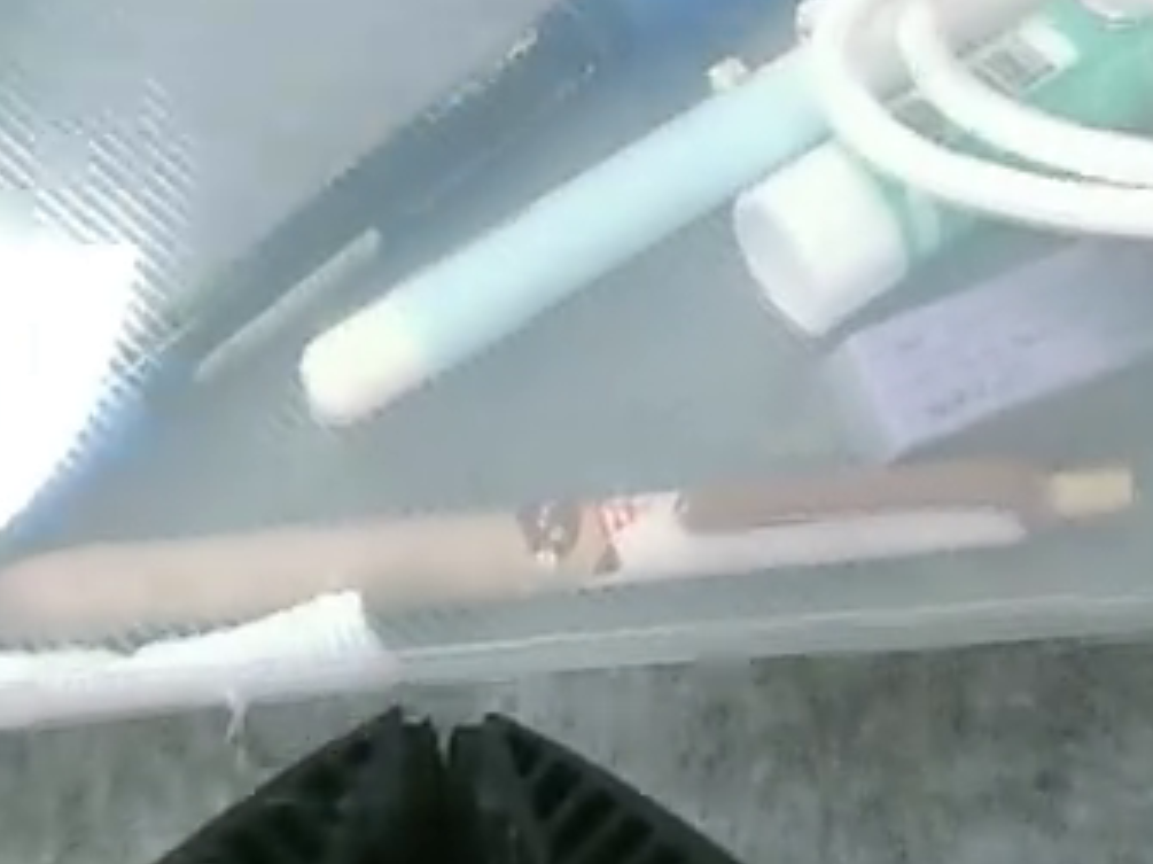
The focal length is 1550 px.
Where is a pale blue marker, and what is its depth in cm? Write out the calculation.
Position in the image: (586, 215)
Endpoints: (537, 197), (589, 283)
Span in pixels = √((589 − 537)² + (283 − 197)²) = 100 px
Real span ≈ 1.3 cm
Distance = focal length × real span ÷ span in pixels = 1550 × 1.3 ÷ 100 = 20.1 cm
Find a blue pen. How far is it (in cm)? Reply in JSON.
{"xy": [521, 77], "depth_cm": 20.3}
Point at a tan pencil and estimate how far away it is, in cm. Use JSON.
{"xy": [521, 552], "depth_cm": 19.4}
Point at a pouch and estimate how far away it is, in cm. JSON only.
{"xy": [108, 60], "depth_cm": 20.0}
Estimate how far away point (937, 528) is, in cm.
19.7
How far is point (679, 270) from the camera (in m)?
0.200
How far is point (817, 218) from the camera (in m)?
0.197
